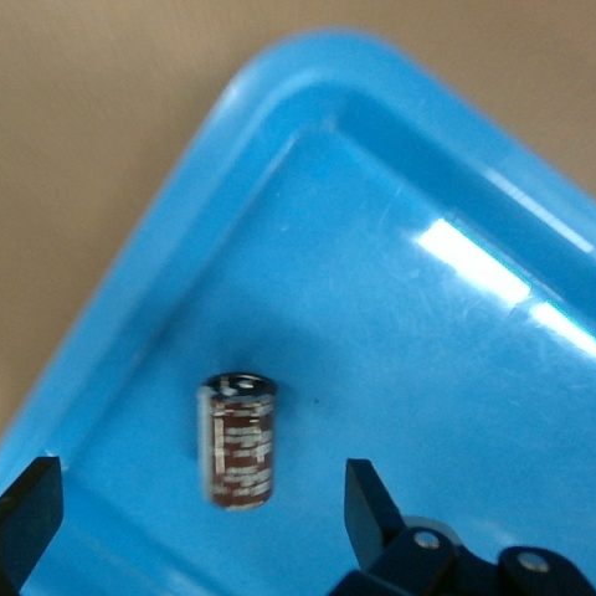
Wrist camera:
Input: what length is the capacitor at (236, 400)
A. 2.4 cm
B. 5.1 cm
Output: B.
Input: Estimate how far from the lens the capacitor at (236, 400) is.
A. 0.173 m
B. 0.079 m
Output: A.
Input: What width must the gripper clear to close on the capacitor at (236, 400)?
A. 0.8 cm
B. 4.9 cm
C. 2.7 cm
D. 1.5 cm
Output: C.
